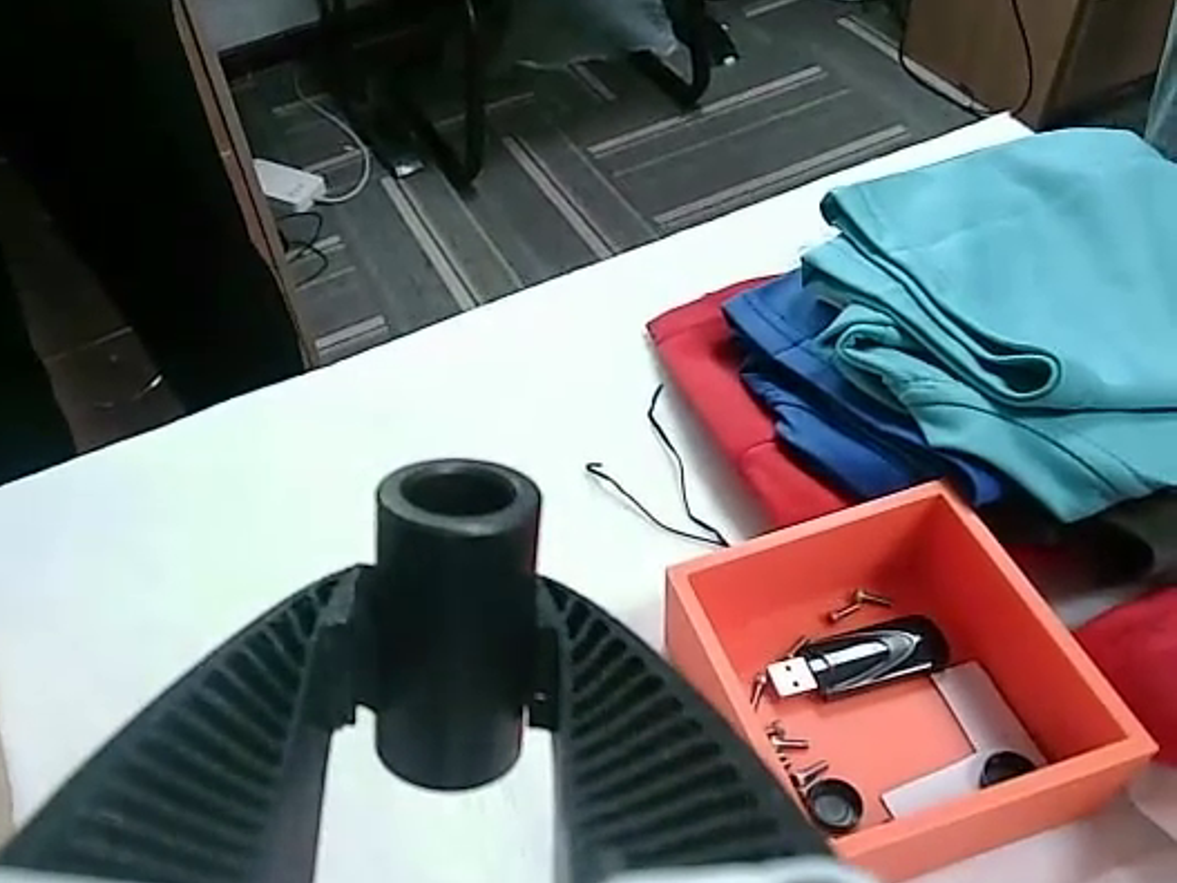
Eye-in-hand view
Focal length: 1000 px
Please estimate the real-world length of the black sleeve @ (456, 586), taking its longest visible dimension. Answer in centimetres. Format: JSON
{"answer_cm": 4.4}

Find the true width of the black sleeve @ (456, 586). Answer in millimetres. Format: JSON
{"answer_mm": 20}

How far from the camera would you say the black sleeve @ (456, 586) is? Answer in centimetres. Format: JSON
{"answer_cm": 12.0}

